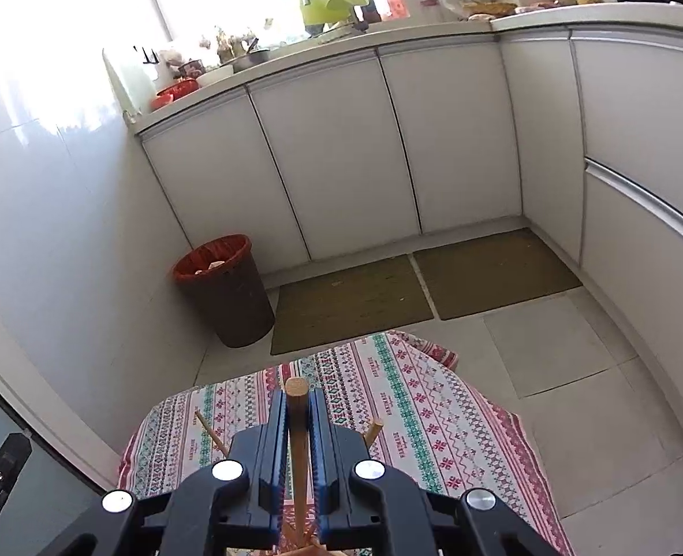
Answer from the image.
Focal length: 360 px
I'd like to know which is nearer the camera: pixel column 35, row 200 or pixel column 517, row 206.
Pixel column 35, row 200
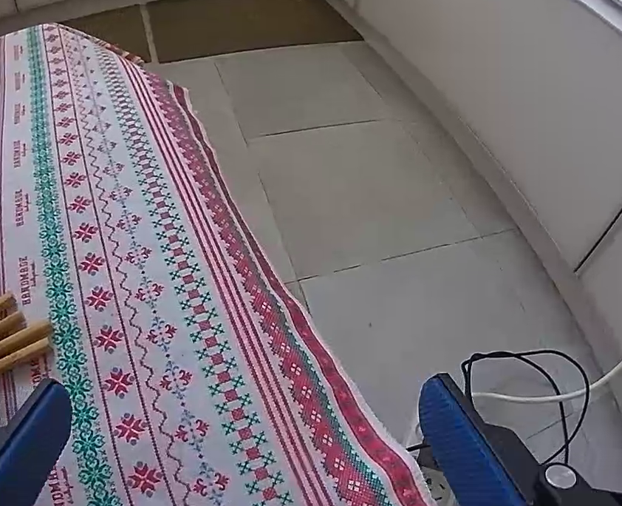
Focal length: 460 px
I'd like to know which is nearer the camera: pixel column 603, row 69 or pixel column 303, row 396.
Pixel column 303, row 396
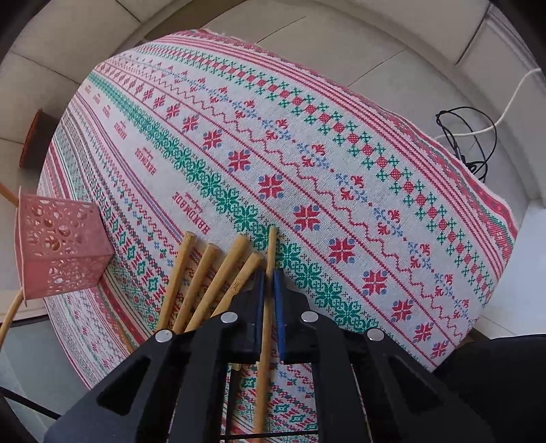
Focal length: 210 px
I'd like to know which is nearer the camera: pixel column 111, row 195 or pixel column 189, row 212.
Pixel column 189, row 212
